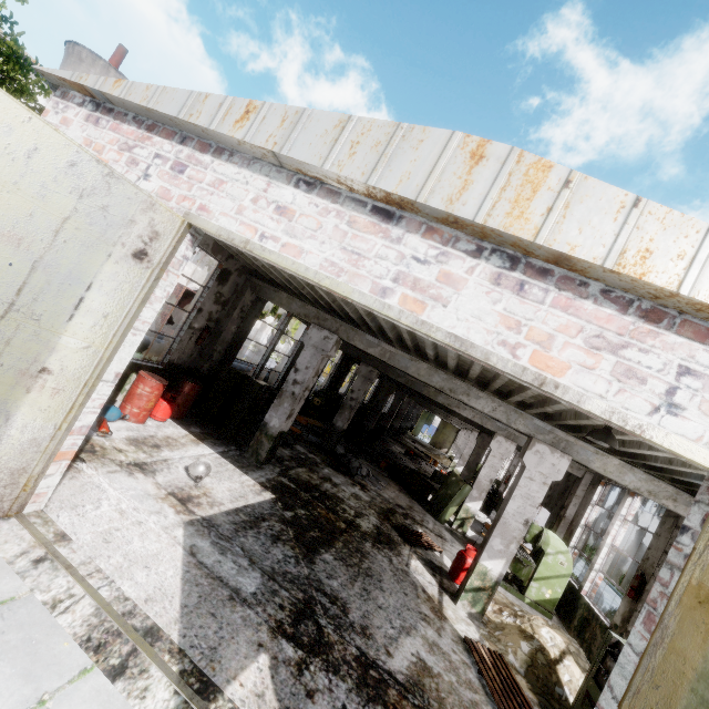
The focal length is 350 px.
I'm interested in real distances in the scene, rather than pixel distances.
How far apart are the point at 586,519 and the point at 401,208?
12790 mm

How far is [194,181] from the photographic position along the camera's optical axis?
4305mm

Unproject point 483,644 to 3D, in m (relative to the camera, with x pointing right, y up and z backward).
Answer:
(2.41, -5.42, -6.63)

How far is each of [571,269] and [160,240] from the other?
4.21 m

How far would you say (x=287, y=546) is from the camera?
20.7ft

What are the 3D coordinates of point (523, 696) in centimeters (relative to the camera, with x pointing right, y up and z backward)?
(266, -539, -559)

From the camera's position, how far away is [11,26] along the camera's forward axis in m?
7.62

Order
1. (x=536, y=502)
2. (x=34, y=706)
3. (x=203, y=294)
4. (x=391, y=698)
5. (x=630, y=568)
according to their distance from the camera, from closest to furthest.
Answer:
1. (x=34, y=706)
2. (x=391, y=698)
3. (x=536, y=502)
4. (x=203, y=294)
5. (x=630, y=568)

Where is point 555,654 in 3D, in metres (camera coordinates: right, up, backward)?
(3.81, -5.68, -6.71)

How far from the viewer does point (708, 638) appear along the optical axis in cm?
204

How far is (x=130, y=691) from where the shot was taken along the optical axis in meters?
3.05

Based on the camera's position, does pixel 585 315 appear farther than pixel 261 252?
No

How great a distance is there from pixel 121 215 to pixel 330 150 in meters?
2.27

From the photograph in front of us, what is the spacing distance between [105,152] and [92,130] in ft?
1.71

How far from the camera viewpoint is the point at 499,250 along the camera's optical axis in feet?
10.6

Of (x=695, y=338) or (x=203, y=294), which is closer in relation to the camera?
(x=695, y=338)

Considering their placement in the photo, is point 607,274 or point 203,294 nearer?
point 607,274

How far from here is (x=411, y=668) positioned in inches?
197

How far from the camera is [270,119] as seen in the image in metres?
3.88

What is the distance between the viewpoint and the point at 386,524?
998 centimetres

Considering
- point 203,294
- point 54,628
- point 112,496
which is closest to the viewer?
point 54,628

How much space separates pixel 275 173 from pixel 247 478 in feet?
21.6

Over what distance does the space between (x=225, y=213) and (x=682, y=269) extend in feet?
14.1
